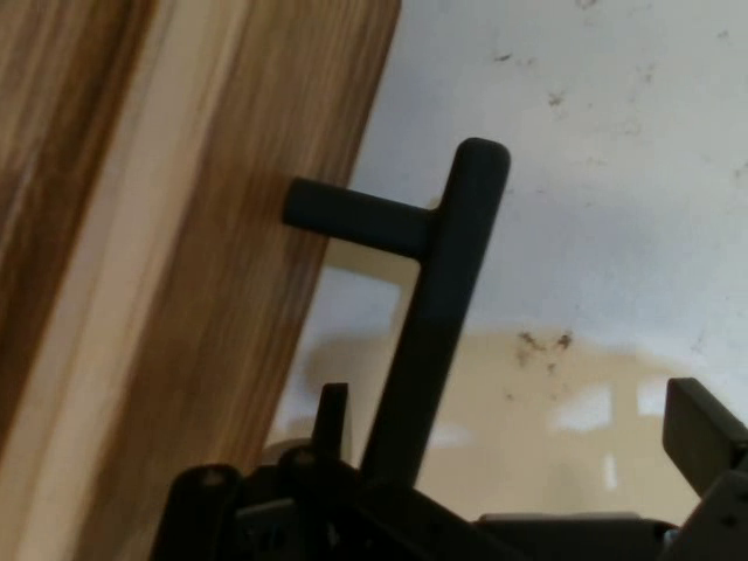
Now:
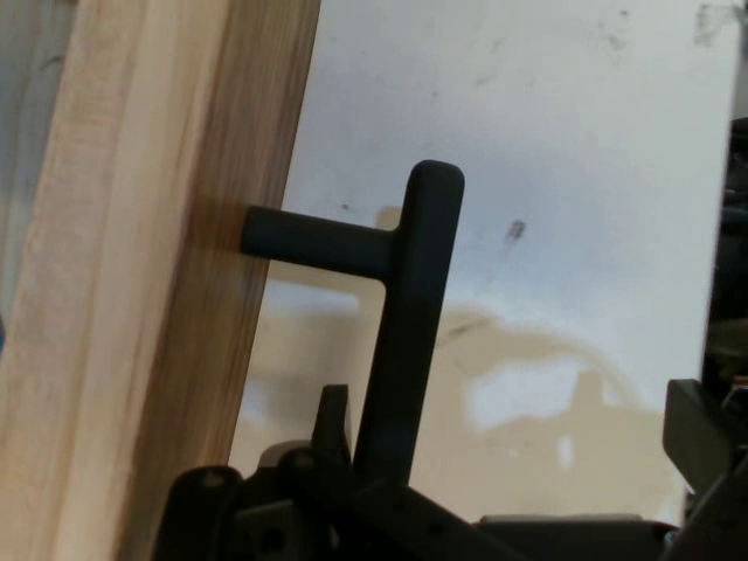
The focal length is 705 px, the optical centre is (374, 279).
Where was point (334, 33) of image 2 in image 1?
out of view
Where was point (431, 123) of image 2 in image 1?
out of view
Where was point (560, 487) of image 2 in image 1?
out of view
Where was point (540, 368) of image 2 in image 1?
out of view
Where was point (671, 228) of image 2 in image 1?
out of view
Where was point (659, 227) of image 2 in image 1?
out of view
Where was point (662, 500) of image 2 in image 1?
out of view
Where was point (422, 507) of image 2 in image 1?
on the gripper
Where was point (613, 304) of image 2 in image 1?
out of view
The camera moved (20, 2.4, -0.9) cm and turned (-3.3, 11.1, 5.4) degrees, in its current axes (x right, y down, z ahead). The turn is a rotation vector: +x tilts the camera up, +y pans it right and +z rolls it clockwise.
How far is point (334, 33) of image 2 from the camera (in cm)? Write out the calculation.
In image 1: out of view, so can't triangulate
Estimated depth ≈ 26.1 cm
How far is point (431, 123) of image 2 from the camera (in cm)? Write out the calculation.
In image 1: out of view, so can't triangulate
Estimated depth ≈ 25.9 cm
